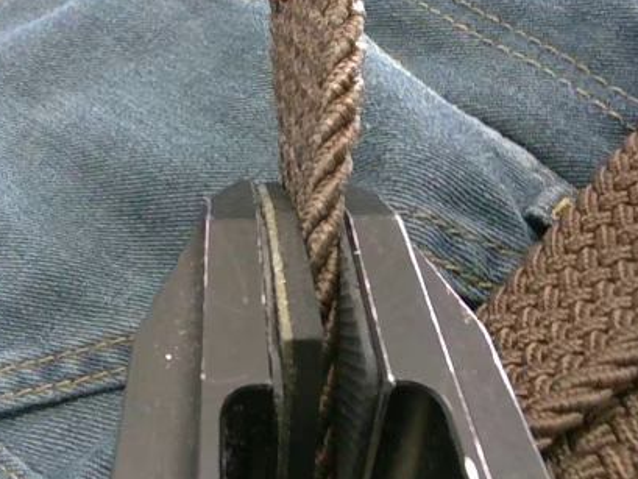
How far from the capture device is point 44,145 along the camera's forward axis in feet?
0.468

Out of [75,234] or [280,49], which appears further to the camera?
[75,234]

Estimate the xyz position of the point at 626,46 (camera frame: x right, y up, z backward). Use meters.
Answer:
(0.073, 0.046, -0.153)

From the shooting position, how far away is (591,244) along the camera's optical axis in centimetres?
10.2

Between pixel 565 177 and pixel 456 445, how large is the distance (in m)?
0.092

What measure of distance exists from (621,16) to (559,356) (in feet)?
0.347

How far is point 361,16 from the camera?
0.231ft

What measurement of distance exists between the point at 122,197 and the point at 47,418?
47 millimetres

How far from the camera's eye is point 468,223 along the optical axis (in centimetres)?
11.9

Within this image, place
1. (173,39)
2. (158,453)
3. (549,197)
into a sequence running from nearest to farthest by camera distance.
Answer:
(158,453), (549,197), (173,39)

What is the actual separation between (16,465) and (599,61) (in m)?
0.153

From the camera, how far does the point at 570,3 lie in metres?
0.161

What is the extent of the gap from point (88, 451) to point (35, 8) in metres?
0.147

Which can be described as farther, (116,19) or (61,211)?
(116,19)

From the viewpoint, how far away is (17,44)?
0.563 ft

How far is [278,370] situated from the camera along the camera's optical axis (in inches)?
2.42

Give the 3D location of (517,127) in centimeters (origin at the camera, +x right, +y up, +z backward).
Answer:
(4.4, 2.5, -14.4)

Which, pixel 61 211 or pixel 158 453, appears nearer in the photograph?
pixel 158 453

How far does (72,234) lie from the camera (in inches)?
5.03

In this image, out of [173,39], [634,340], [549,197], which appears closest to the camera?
[634,340]

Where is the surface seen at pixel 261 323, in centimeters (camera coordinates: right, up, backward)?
(-0.6, -0.8, -6.2)

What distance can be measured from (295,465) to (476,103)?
0.107 meters

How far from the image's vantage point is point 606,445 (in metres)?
0.081
